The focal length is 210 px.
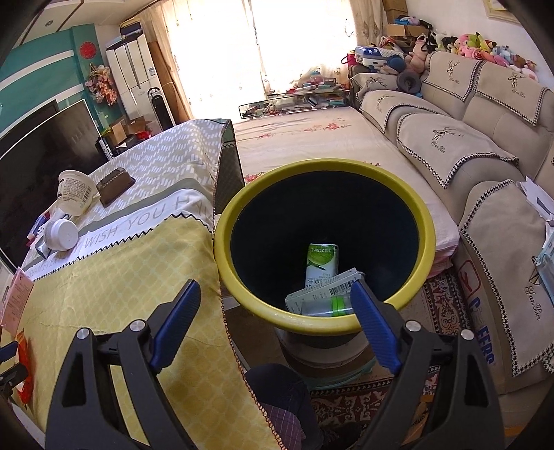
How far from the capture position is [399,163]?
1.048 m

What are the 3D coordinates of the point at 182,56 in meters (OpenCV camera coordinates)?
(-1.178, -2.150, 1.864)

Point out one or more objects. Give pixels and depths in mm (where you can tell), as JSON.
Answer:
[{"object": "green carton", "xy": [322, 263], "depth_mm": 329}, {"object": "beige sofa", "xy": [485, 166]}, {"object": "flat package", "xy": [325, 298], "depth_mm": 282}, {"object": "yellow-rimmed trash bin", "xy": [429, 239], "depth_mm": 160}]

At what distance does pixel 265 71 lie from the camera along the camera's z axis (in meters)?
2.082

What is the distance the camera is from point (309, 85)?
2081 mm

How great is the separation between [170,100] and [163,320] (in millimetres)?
2866

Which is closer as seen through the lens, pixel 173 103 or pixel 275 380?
pixel 275 380

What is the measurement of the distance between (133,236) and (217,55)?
9.100 feet

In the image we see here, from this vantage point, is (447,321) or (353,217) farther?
(447,321)

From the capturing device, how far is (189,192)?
0.212 metres

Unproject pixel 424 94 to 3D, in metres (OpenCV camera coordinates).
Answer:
(1.302, -1.149, 1.236)

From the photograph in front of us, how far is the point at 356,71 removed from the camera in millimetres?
1618

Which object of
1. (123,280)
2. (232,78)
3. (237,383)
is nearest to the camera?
(237,383)

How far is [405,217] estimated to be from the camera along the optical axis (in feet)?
0.694

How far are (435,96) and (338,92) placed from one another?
1132mm

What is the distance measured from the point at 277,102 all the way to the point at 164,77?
150.9 centimetres

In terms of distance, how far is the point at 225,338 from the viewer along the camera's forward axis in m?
0.124

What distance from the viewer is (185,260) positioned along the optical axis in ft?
0.479
